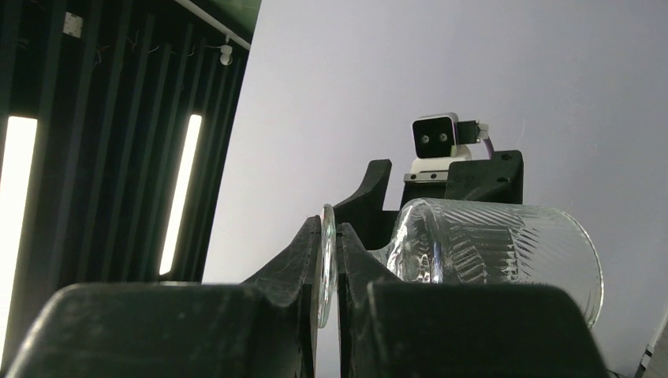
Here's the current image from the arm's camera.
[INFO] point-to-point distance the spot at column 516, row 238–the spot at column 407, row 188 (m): 0.2
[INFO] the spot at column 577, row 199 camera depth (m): 0.7
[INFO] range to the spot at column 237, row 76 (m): 2.6
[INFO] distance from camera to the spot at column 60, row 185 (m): 1.6
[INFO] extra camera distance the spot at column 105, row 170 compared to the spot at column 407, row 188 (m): 1.5
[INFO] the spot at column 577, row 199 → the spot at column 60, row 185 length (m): 2.0
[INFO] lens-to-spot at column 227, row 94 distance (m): 2.6
